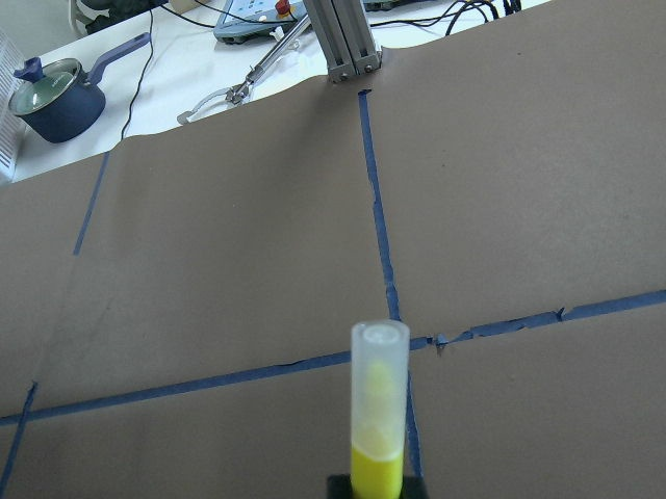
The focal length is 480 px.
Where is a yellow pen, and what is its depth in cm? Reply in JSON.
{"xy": [380, 342], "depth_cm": 12.8}
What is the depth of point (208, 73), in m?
0.954
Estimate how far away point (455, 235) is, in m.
0.445
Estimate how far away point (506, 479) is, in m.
0.326
